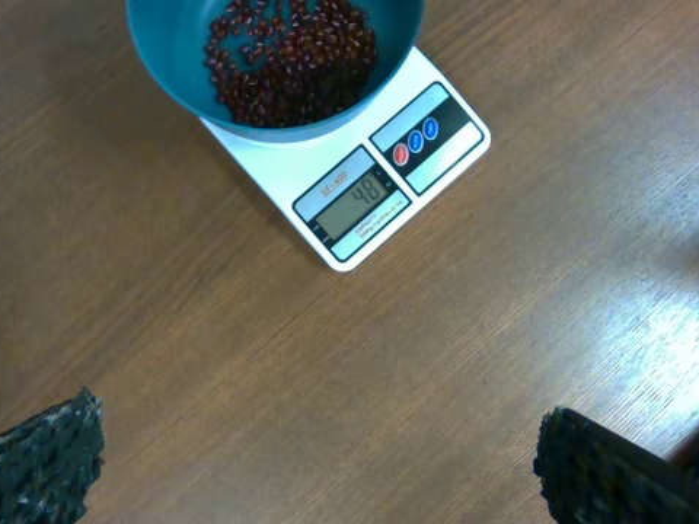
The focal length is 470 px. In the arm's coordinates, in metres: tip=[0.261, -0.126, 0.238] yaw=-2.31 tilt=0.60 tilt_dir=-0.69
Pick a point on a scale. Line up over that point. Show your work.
Scale: at (351, 181)
Where the gripper would land: (336, 358)
Error right in the image ≈ 0.009 m
Error up in the image ≈ 0.125 m
Image right, in the arm's axes = (cos(yaw), sin(yaw)) = (cos(-2.31), sin(-2.31)) = (-0.674, -0.739)
Image up, in the arm's axes = (-sin(yaw), cos(yaw)) = (0.739, -0.674)
Move = error right * image right + error up * image up = 0.009 * (-0.674, -0.739) + 0.125 * (0.739, -0.674) = (0.086, -0.091) m
Target = tip + move = (0.261, -0.126) + (0.086, -0.091) = (0.347, -0.217) m
Distance to move = sqrt(0.086^2 + (-0.091)^2) = 0.125 m
Already lined up (within 0.02 m)? 0.125 >= 0.02, so no
